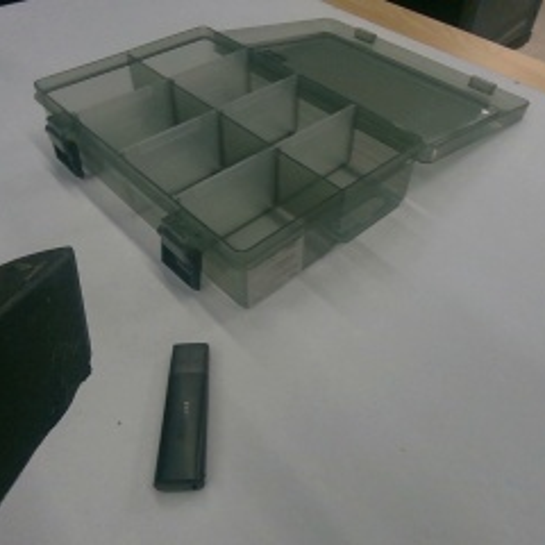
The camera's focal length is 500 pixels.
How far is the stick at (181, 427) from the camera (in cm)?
20.7
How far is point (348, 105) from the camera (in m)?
0.29
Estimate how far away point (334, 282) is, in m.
0.25
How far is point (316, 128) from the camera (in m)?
0.27
